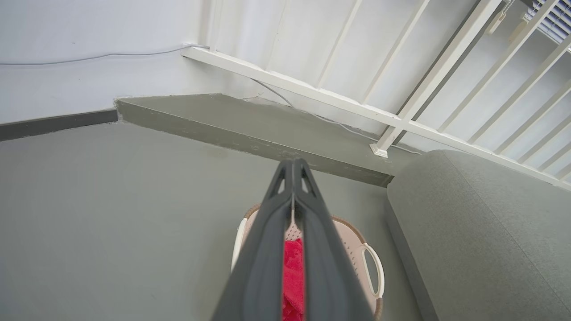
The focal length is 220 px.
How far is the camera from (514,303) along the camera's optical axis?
13.06 inches

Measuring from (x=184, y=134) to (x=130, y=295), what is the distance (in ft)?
1.565

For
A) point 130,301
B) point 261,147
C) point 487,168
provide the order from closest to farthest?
1. point 130,301
2. point 487,168
3. point 261,147

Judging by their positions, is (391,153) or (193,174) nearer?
(193,174)

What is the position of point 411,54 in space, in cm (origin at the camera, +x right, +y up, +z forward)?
(54.3, 42.6, 91.1)

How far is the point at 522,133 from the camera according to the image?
0.911 m

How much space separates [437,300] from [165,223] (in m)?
0.630

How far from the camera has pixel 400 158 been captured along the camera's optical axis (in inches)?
39.78

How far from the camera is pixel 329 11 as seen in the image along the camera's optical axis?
2.733 ft

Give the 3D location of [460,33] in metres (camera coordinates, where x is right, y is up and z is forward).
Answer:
(0.580, 0.397, 0.688)

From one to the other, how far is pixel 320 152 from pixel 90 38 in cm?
73.4

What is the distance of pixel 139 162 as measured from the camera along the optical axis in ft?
1.979

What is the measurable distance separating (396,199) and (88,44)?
92.9 centimetres

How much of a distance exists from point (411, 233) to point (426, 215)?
6.8 centimetres

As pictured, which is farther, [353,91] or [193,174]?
[353,91]

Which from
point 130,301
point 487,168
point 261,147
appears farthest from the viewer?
point 261,147

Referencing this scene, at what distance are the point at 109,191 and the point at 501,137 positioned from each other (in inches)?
59.75

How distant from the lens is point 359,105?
81.4cm

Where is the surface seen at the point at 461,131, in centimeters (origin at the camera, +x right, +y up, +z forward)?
(80.5, 10.1, 97.0)

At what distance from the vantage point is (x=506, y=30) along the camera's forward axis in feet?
2.477

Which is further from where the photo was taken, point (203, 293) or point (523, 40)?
point (523, 40)

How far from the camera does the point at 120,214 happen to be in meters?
0.484

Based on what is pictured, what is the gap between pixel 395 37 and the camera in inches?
34.48
